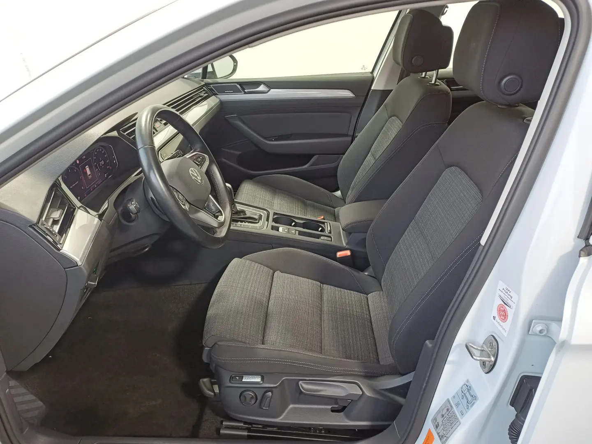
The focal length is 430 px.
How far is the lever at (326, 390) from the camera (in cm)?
97.5
